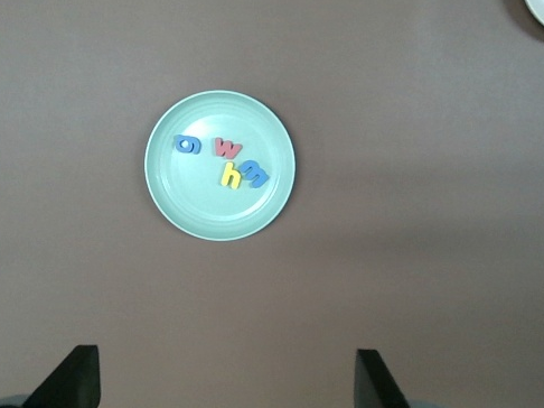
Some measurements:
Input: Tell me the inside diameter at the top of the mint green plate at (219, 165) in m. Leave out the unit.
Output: 0.19
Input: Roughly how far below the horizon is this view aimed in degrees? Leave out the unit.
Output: 80
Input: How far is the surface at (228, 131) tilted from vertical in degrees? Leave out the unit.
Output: 90
